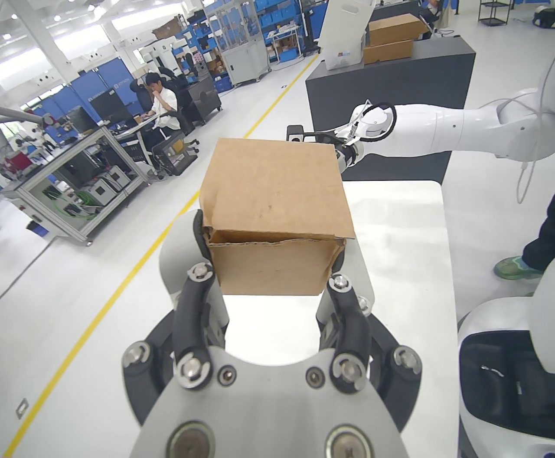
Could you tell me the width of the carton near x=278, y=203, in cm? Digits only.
7.1
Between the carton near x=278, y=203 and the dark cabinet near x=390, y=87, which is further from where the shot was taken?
dark cabinet
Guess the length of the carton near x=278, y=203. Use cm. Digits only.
10.0
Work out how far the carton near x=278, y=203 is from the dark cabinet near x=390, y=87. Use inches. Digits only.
47.8
